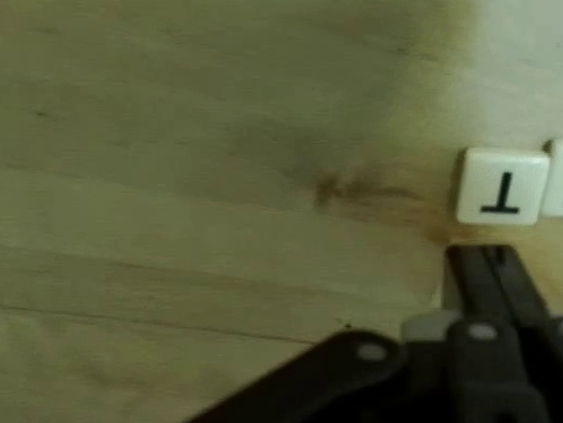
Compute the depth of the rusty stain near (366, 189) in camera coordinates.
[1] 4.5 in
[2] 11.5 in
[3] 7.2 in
[3] 7.2 in
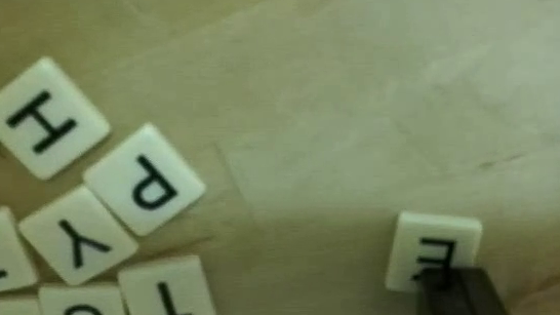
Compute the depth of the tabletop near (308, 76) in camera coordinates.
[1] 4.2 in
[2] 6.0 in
[2] 6.0 in
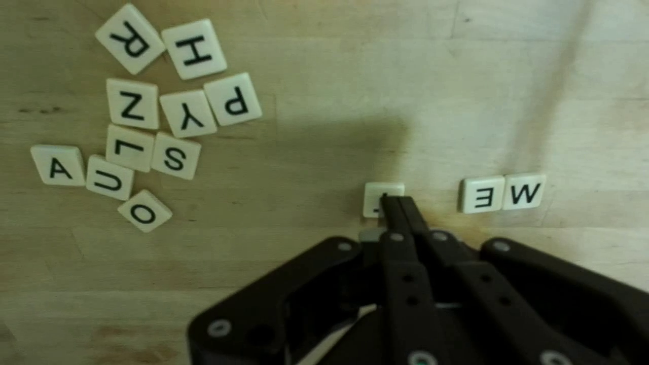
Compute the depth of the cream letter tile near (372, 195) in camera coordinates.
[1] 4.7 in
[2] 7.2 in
[2] 7.2 in
